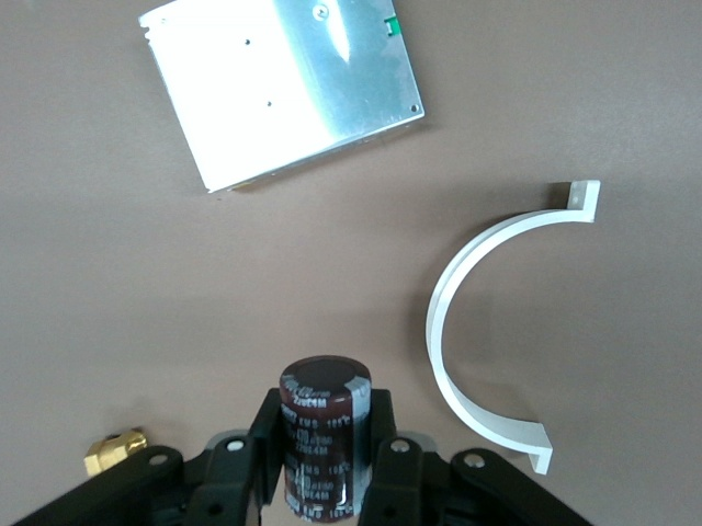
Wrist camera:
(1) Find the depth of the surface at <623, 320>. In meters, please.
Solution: 0.291 meters
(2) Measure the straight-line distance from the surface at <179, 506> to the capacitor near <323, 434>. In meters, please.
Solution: 0.042 meters
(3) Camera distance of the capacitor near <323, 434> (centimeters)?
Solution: 12.8 centimeters
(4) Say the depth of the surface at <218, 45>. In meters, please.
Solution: 0.228 meters
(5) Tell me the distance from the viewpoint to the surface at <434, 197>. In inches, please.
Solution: 11.0 inches
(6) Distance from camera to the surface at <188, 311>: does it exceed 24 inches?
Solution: no
